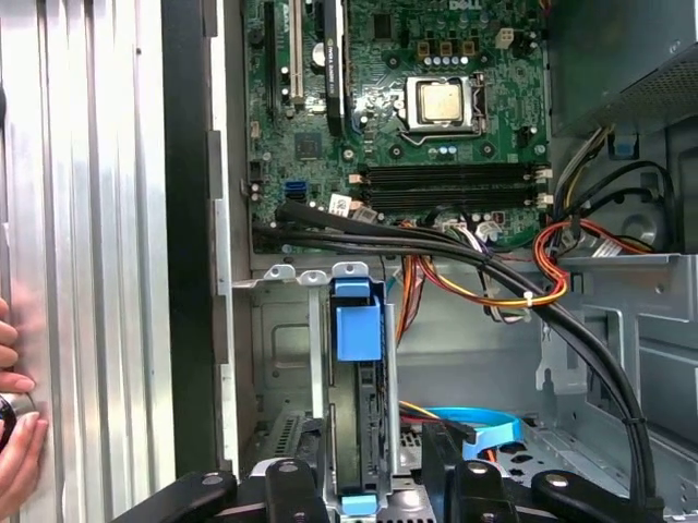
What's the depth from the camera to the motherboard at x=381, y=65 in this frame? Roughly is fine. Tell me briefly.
It's 14 inches away.
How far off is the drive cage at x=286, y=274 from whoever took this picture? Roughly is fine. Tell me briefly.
It's about 8 inches away.
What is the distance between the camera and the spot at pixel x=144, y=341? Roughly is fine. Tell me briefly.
I'd estimate 14 inches.
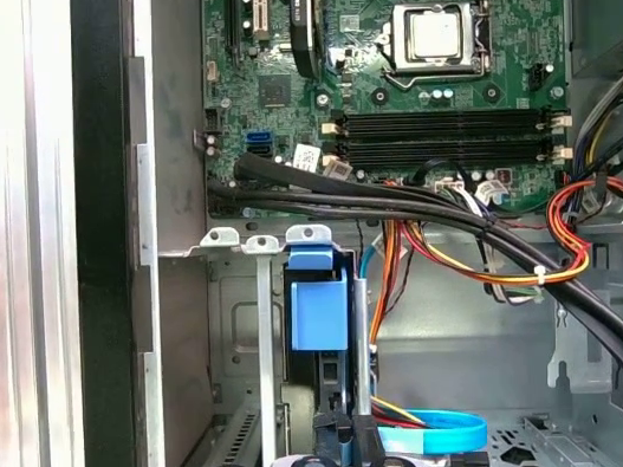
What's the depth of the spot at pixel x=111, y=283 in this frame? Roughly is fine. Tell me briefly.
It's 6 inches away.
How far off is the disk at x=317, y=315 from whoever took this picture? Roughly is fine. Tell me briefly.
It's about 7 inches away.
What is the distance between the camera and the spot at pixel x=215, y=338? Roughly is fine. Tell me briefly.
I'd estimate 13 inches.
